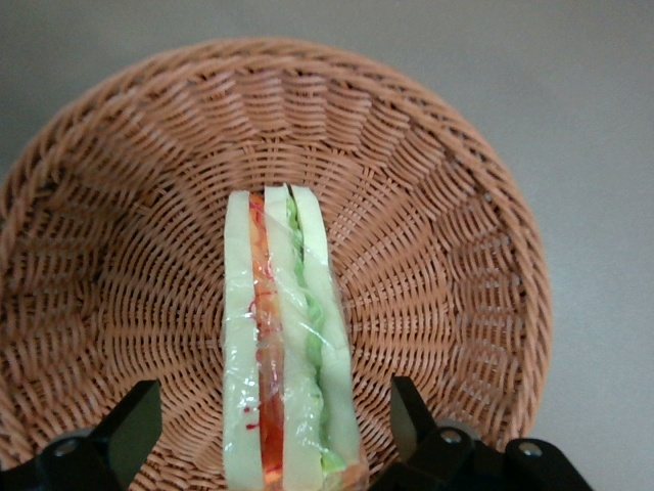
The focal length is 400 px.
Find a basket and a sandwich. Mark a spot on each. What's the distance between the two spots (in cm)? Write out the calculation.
Basket: at (114, 196), depth ≈ 22.2 cm
Sandwich: at (291, 439), depth ≈ 14.4 cm
Difference in the image plane ≈ 14.6 cm
Depth difference = 22.2 - 14.4 = 7.8 cm
Distance = √(difference in the image plane² + depth difference²) = √(14.6² + 7.8²) = 16.6 cm
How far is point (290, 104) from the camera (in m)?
0.205
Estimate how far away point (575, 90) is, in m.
0.242
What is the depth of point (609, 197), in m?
0.251
